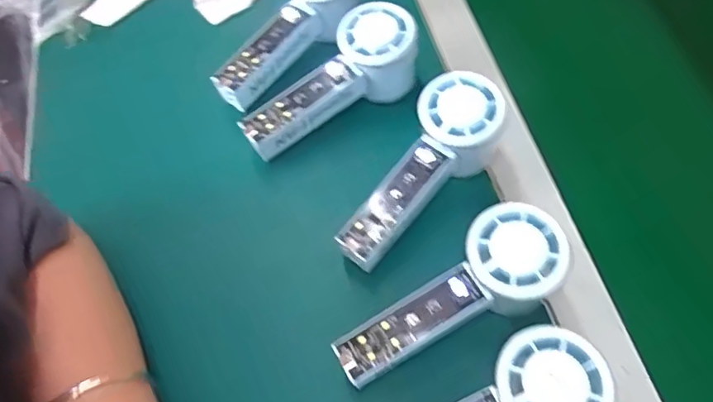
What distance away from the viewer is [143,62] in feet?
1.645

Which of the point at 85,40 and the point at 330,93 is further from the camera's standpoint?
the point at 85,40

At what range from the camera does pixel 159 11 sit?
0.510 meters

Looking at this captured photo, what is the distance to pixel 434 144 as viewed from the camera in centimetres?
36.8

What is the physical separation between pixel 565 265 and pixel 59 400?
28.0 cm

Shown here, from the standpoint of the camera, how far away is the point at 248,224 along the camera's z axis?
0.501 m

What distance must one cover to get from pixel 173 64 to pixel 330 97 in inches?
7.25

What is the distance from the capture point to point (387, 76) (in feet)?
1.427

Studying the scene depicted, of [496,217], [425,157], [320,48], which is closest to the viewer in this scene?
[496,217]

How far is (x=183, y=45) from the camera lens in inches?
19.86

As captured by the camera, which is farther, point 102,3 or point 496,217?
point 102,3

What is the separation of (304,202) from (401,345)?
20.9 centimetres

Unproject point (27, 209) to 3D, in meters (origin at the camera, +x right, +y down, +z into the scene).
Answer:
(-0.182, 0.005, 0.303)

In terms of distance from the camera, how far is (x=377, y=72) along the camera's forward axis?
0.425 m

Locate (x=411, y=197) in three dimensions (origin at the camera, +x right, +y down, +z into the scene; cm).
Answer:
(3.7, -0.3, 36.5)

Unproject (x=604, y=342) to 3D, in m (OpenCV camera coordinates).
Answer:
(0.161, 0.092, 0.355)

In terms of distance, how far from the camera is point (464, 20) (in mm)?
507

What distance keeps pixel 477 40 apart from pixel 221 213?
0.284 m

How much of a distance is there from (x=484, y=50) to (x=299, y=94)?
0.192m

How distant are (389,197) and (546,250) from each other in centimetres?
10.5

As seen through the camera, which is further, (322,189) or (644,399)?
(322,189)

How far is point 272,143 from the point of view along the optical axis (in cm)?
40.8

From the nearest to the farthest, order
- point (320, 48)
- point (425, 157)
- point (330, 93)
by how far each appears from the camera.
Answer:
point (425, 157)
point (330, 93)
point (320, 48)
